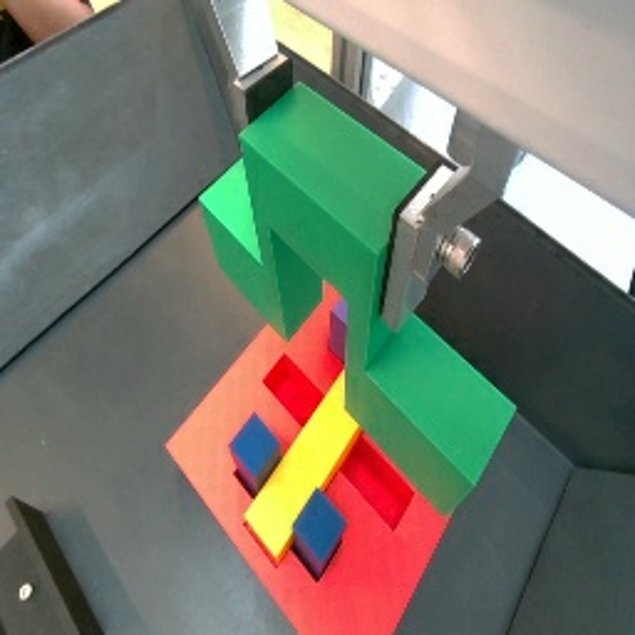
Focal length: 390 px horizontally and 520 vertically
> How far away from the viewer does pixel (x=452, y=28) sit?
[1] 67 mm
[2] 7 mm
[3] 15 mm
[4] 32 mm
1
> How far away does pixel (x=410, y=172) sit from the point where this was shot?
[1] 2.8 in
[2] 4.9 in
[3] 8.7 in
2
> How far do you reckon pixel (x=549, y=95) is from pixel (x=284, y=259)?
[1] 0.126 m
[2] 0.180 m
1
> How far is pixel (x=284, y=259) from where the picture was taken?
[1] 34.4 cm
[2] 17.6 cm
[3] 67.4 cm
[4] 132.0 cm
2
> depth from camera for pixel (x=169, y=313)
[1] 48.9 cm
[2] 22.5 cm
1
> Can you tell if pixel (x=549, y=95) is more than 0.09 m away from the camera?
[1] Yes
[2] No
2
